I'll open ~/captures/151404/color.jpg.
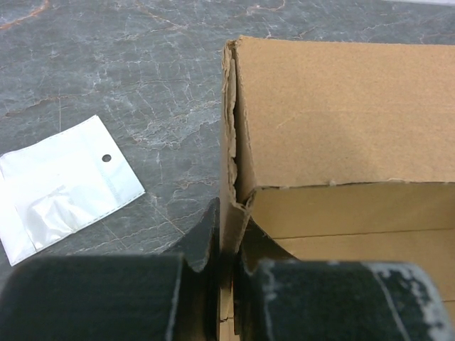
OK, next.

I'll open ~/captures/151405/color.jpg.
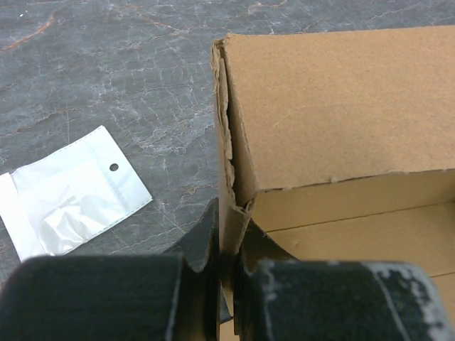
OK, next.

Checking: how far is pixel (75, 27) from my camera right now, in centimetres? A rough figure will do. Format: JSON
{"value_cm": 34}
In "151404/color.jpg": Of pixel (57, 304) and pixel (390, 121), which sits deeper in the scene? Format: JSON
{"value": "pixel (390, 121)"}
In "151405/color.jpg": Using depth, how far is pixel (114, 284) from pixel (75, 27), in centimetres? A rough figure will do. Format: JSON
{"value_cm": 40}
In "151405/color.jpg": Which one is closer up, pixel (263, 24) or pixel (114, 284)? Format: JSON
{"value": "pixel (114, 284)"}
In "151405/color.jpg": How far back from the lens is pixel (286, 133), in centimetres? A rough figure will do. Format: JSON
{"value_cm": 8}
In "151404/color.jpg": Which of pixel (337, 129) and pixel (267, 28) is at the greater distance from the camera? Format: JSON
{"value": "pixel (267, 28)"}
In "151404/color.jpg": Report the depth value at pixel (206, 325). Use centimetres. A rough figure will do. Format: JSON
{"value_cm": 6}
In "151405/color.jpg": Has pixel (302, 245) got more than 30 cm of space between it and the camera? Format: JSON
{"value": false}
